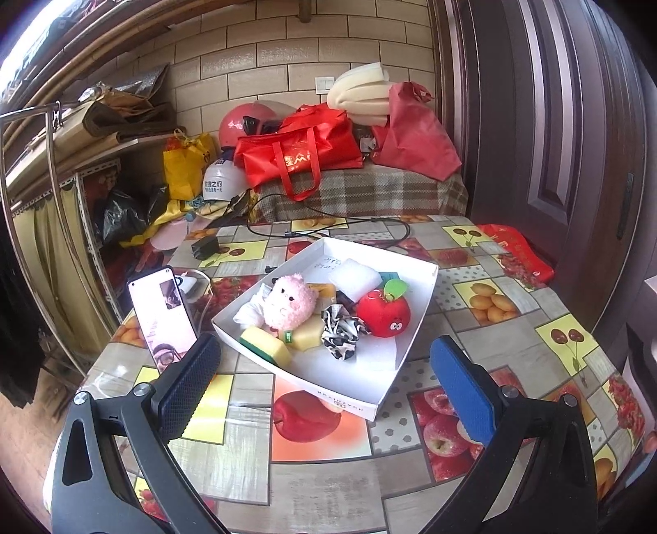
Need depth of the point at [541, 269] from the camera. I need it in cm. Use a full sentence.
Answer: From the lens, the point at [541, 269] is about 57.6 cm away.
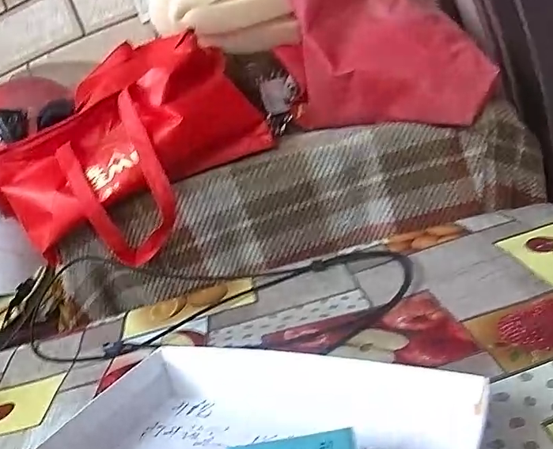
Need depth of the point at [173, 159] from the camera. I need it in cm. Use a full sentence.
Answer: From the lens, the point at [173, 159] is about 62.1 cm away.
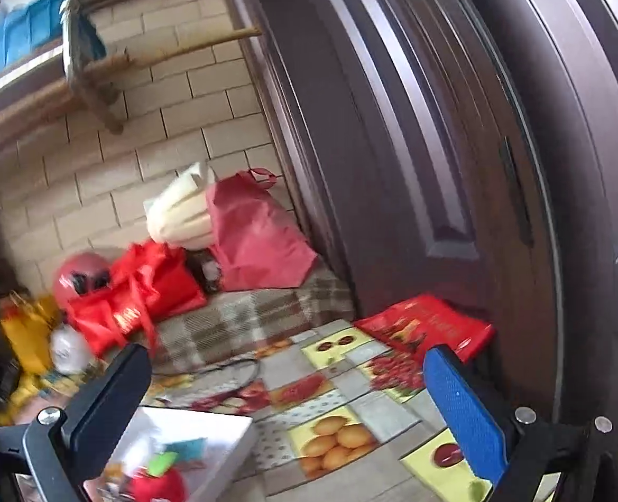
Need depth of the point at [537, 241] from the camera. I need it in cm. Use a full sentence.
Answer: From the lens, the point at [537, 241] is about 33.5 cm away.
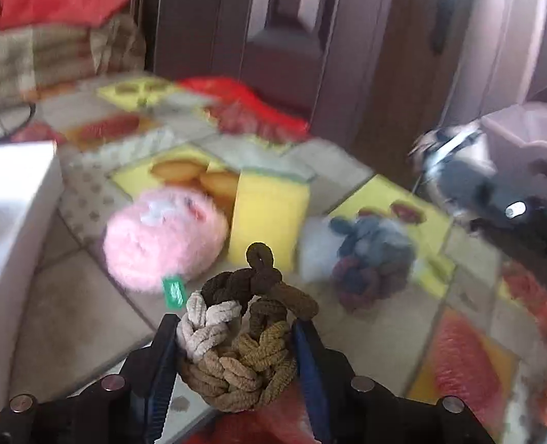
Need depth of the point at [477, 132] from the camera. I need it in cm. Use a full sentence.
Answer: From the lens, the point at [477, 132] is about 12.1 cm away.
